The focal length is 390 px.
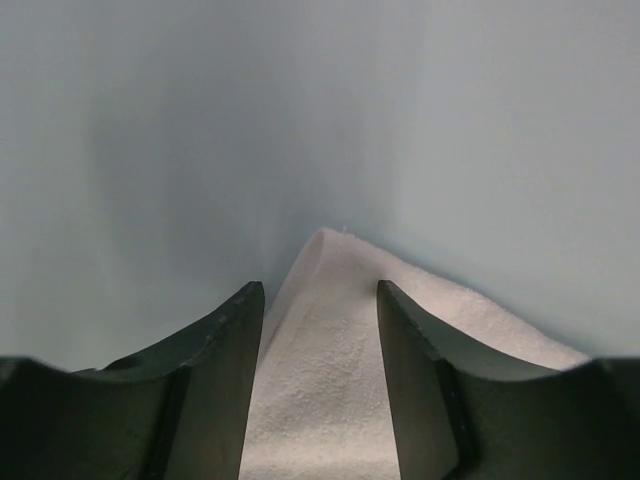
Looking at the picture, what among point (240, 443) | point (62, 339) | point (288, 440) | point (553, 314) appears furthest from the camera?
point (553, 314)

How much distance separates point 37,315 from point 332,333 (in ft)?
0.349

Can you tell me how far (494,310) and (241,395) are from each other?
12.8 cm

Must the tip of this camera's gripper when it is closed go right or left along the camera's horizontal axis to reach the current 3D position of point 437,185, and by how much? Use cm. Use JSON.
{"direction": "right", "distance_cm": 5.0}

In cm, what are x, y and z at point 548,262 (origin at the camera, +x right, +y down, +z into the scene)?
(11.0, 0.9, 18.9)

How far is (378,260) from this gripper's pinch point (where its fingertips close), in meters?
0.030

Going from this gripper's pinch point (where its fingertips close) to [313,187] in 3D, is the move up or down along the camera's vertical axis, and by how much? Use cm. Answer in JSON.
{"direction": "up", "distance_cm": 3.9}

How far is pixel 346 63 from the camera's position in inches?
5.75

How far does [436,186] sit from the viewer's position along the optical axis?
16.5cm

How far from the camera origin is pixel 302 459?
0.548 feet

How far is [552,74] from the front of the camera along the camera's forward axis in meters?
0.171

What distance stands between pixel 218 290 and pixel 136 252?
3.2 centimetres

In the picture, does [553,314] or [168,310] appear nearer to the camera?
[168,310]

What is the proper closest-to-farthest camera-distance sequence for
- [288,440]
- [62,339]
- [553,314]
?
1. [62,339]
2. [288,440]
3. [553,314]

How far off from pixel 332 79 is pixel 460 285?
0.337ft

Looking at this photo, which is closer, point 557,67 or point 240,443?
point 240,443

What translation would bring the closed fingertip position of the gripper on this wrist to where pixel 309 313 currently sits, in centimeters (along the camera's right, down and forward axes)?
(-0.4, 1.1, 0.9)

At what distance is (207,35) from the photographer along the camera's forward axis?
13.2cm

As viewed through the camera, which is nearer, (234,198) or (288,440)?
(234,198)

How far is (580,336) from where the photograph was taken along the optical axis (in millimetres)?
205

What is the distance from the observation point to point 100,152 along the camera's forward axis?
129mm

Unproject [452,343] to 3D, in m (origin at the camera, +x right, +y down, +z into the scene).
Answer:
(0.029, 0.022, 0.086)

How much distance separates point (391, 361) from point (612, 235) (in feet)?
0.507

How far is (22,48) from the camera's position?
11.9 cm

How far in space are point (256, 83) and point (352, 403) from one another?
0.445ft

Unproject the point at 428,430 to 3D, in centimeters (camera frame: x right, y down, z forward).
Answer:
(2.1, 3.8, 7.9)

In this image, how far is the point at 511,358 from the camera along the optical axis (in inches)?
3.08
